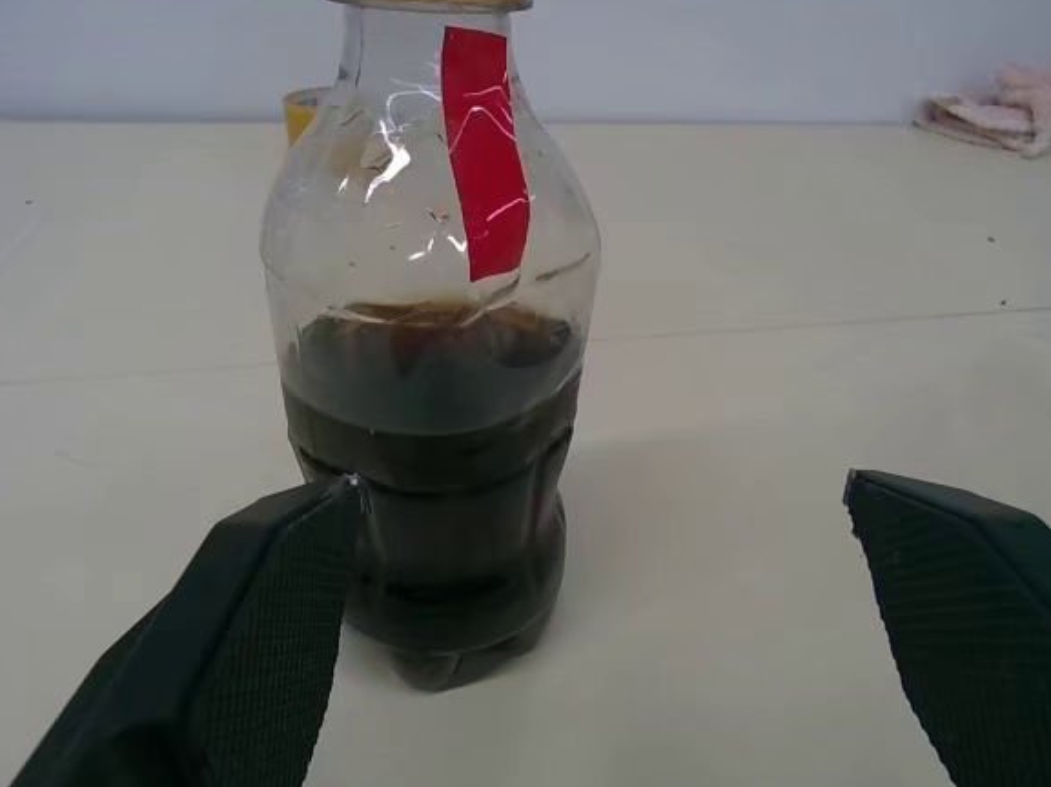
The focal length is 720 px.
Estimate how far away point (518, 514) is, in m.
0.160
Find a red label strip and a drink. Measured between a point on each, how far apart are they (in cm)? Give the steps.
Red label strip: at (474, 57), depth ≈ 11.8 cm
Drink: at (430, 399), depth ≈ 13.3 cm
Difference in the image plane ≈ 5.7 cm
Depth difference = 13.3 - 11.8 = 1.5 cm
Distance = √(difference in the image plane² + depth difference²) = √(5.7² + 1.5²) = 5.9 cm
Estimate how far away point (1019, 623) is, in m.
0.068
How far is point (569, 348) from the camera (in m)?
0.149
